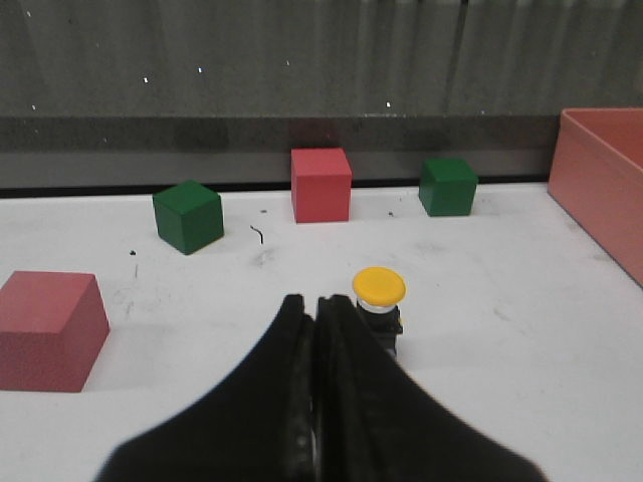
Need depth of the yellow cap from the camera. Answer in meters. Answer in a sentence.
=> In camera coordinates, the yellow cap has a depth of 0.347 metres.
So which is further, the pink bin or the pink cube at (54, 328)? Answer in a sentence.
=> Between the pink bin and the pink cube at (54, 328), the one lying at greater depth is the pink bin.
For a two-finger grasp, how wide is the yellow cap? Answer in meters. Answer in a sentence.
=> Width-wise, the yellow cap comes in at 0.037 metres.
